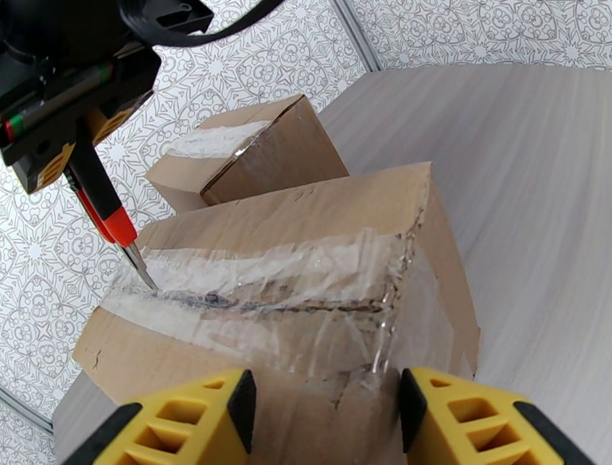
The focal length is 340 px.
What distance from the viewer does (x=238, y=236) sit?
0.519ft

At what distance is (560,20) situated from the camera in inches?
13.70

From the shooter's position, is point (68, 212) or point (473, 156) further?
point (68, 212)

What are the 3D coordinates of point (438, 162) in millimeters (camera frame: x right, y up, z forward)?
(160, 85, 380)

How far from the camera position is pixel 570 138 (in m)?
0.281

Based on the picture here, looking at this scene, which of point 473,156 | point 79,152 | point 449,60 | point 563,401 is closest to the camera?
point 79,152

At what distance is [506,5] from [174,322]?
0.680 m

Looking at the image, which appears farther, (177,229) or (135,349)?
(177,229)

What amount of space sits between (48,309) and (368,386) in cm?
64.8

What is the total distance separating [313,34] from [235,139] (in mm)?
544

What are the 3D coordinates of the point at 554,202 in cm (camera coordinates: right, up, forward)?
(23.4, 2.7, 24.9)

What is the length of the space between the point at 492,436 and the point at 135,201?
0.614m

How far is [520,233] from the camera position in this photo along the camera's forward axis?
0.831 feet

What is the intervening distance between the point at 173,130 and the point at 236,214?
476mm

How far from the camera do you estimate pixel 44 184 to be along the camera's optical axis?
114 mm

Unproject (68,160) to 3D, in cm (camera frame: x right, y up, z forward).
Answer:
(-10.9, 3.1, 11.9)

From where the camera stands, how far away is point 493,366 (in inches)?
7.66

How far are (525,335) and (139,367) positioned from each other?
9.75 inches

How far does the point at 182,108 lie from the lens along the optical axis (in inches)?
22.08

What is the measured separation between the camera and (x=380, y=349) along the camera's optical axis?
3.46 inches

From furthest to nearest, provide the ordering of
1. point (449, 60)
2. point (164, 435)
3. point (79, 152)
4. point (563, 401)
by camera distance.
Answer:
point (449, 60) > point (563, 401) > point (79, 152) > point (164, 435)

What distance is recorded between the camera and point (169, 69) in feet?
1.719
